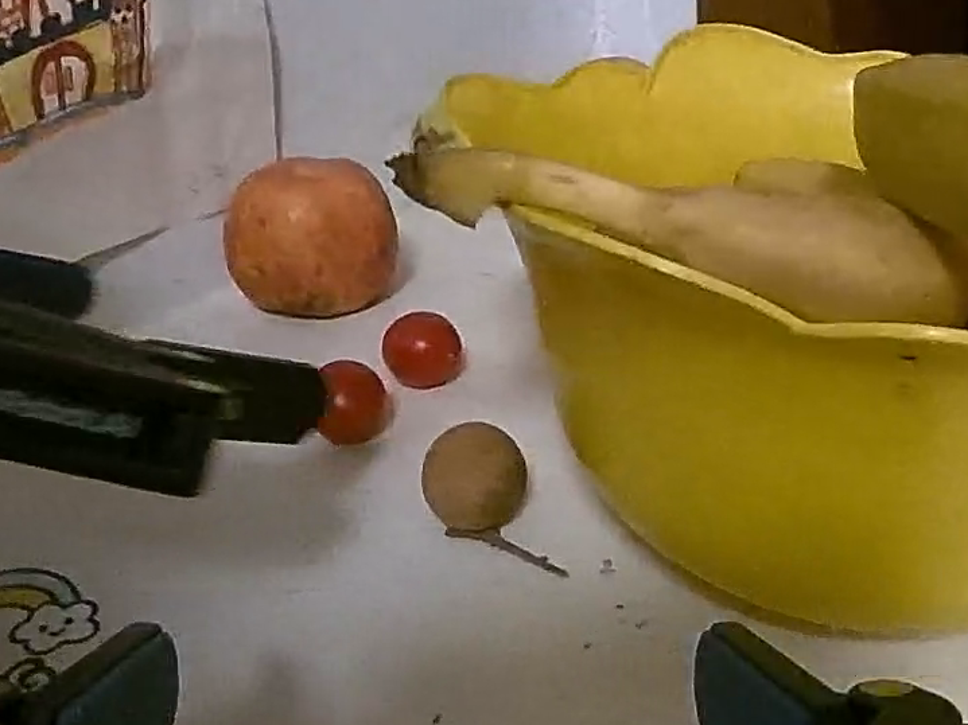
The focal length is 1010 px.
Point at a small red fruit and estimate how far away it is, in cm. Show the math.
Pixel: (361, 408)
Edges: (353, 446), (357, 361)
Apparent span = √((357 - 353)² + (446 - 361)²) = 85 px
Real span ≈ 2.6 cm
Depth = focal length × real span / apparent span = 1010 × 2.6 / 85 = 30.9 cm
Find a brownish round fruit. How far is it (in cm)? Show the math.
Pixel: (308, 225)
Edges: (224, 238), (396, 238)
Apparent span = 396 - 224 = 172 px
Real span ≈ 6.5 cm
Depth = focal length × real span / apparent span = 1010 × 6.5 / 172 = 38.2 cm
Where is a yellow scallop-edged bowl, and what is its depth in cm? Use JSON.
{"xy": [878, 480], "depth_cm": 16.0}
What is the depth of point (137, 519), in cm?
27.9
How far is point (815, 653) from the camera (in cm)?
20.9
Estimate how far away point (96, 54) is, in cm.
35.0
